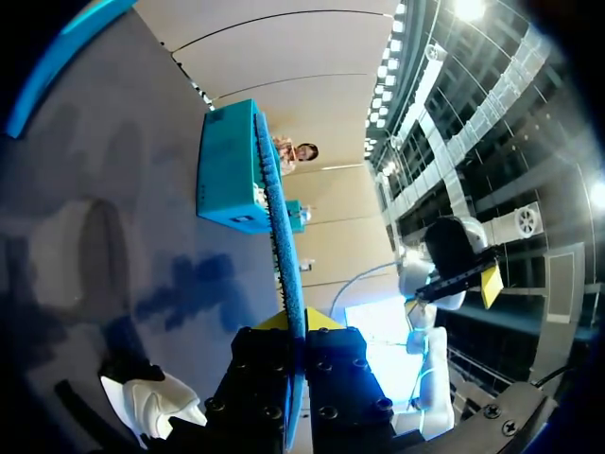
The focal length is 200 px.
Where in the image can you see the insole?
(281, 236)

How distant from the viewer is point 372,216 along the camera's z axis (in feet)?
8.158

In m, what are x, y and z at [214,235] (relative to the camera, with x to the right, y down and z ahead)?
(-0.218, 0.009, 0.471)

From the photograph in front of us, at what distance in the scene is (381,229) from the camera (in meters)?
2.396

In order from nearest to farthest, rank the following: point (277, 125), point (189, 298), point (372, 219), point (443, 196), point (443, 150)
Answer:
1. point (189, 298)
2. point (277, 125)
3. point (372, 219)
4. point (443, 150)
5. point (443, 196)

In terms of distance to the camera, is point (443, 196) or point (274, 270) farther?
point (443, 196)

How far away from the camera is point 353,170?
278.4 centimetres

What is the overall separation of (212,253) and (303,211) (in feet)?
5.359

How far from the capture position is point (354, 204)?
2.575m

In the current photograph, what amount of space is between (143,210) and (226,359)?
388 millimetres

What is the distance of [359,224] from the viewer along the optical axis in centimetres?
245.7

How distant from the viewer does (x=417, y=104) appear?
393.6cm

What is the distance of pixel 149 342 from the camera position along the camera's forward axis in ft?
0.641

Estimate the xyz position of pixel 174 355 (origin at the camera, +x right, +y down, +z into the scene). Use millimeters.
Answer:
(-212, 207, 237)

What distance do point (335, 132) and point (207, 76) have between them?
1.705 metres

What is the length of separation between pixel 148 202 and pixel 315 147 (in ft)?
6.424

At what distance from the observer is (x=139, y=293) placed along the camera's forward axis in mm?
206

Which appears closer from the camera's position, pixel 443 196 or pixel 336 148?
pixel 336 148
